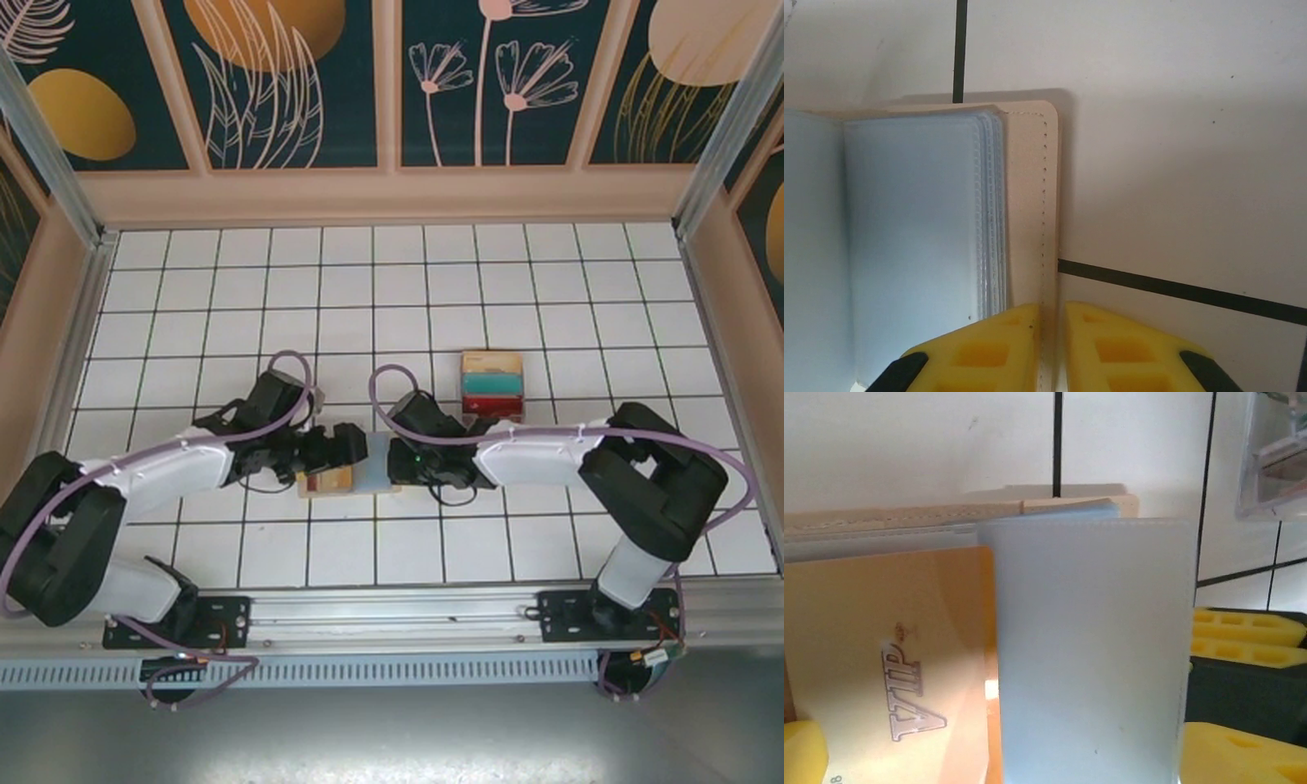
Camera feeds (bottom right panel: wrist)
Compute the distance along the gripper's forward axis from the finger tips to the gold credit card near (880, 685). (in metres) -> 0.008 m.
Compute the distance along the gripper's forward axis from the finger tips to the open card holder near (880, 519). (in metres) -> 0.030 m.
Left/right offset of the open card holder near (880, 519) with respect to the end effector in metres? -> Left 0.031 m.
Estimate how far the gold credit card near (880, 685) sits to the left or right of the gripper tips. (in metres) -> Left 0.030 m.
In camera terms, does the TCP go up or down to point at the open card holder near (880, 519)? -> Up.
